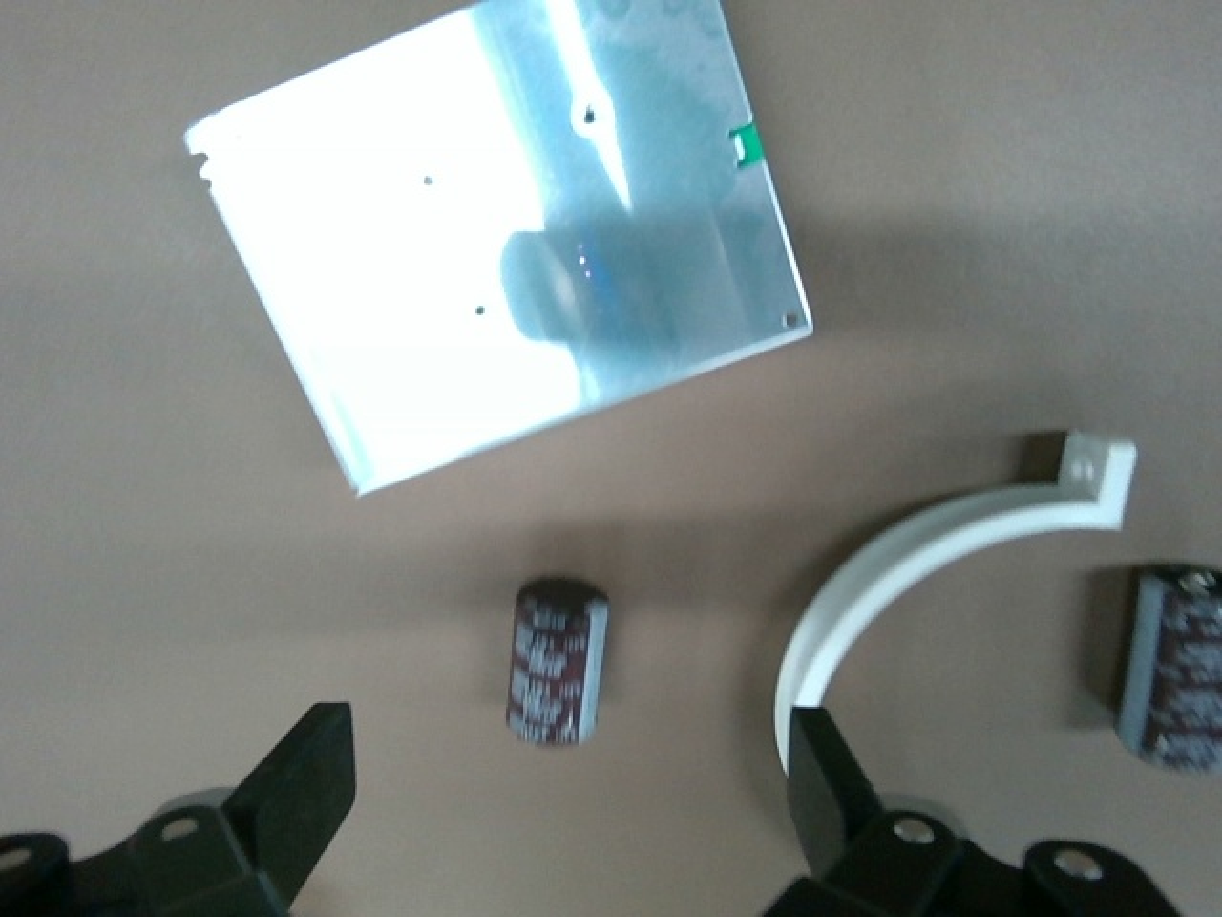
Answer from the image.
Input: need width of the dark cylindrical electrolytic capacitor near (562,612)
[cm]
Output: 2.7 cm
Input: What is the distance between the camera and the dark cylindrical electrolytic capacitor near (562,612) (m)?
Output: 0.226 m
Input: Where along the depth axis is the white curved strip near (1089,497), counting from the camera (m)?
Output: 0.217 m
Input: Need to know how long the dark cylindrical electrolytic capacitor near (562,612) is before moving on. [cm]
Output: 5.2 cm
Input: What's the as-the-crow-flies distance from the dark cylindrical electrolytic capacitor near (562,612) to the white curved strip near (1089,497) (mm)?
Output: 160 mm
